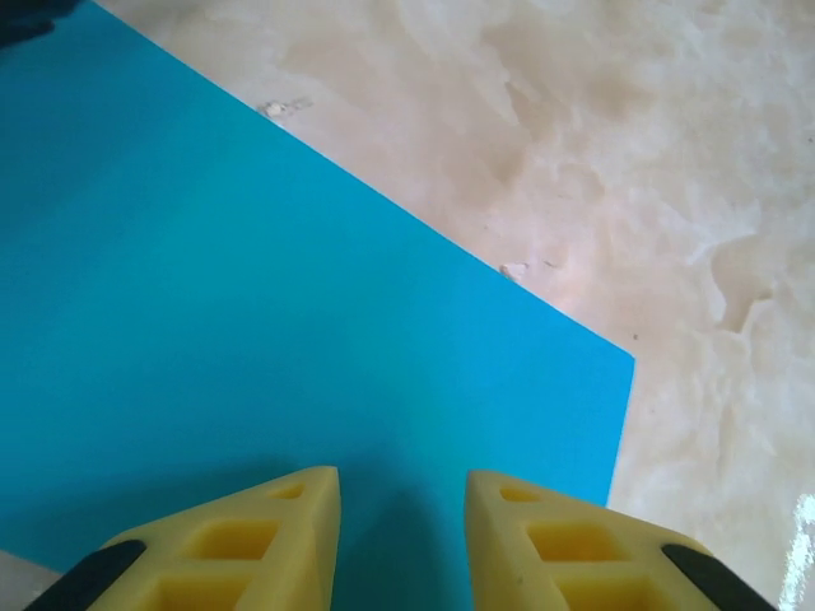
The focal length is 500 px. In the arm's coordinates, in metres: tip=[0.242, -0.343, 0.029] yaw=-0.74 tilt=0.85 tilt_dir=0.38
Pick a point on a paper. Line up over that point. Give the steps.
Paper: pixel (255, 318)
Going straight down, the gripper lands at: (371, 488)
Gap right in the picture ≈ -0.027 m
Gap up in the picture ≈ 0.035 m
Picture right, in the arm's axes = (cos(yaw), sin(yaw)) = (cos(-0.74), sin(-0.74)) = (0.738, -0.674)
Picture up, in the arm's axes = (-sin(yaw), cos(yaw)) = (0.674, 0.738)
Move = gap right × picture right + gap up × picture up = -0.027 × (0.738, -0.674) + 0.035 × (0.674, 0.738) = (0.004, 0.044) m
New position = tip + move = (0.242, -0.343) + (0.004, 0.044) = (0.246, -0.299) m
Length of the move = √(0.004² + 0.044²) = 0.044 m
Already lined up (within 0.02 m)? 0.044 ≥ 0.02, so no
